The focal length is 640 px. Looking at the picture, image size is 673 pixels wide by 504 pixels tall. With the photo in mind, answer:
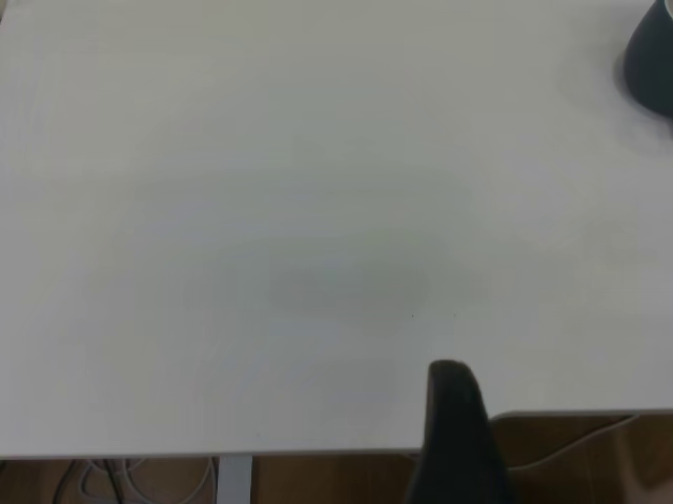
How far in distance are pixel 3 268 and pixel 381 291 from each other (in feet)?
0.97

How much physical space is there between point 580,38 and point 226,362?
43.2cm

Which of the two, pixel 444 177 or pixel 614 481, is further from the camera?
pixel 614 481

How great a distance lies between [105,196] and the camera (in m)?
0.54

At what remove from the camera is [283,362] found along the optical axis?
0.48m

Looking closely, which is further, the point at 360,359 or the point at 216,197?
the point at 216,197

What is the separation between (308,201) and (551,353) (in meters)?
0.23

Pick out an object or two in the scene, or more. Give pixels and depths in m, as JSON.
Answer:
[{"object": "grey cup", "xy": [650, 63], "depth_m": 0.535}]

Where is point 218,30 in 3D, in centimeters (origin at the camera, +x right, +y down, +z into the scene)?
(-11.7, -21.4, 60.6)

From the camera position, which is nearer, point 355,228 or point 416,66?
point 355,228

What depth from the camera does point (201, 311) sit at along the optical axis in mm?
496

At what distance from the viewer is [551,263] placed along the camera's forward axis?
1.675 feet

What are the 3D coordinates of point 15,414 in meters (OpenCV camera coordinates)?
(-0.235, 0.111, 0.466)

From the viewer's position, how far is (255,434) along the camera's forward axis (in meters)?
0.46

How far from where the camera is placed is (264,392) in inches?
18.56

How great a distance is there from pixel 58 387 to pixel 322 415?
0.635 feet

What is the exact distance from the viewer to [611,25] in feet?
1.98

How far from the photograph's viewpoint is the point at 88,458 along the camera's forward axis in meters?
0.46
